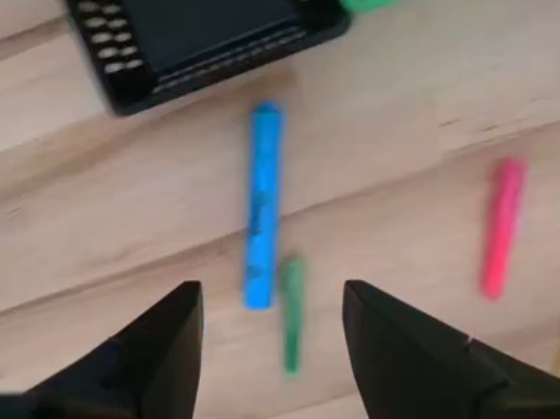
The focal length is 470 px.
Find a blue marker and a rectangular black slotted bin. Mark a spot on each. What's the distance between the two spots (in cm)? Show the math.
Blue marker: at (266, 116), depth ≈ 24.7 cm
Rectangular black slotted bin: at (183, 22), depth ≈ 24.3 cm
Gap in the image plane ≈ 6.5 cm
Depth gap = 24.7 − 24.3 = 0.4 cm
Distance = √(gap in the image plane² + depth gap²) = √(6.5² + 0.4²) = 6.5 cm
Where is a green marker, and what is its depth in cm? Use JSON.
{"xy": [293, 268], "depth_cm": 29.0}
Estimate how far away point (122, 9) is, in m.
0.240
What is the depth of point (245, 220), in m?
0.282
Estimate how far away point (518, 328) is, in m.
0.303
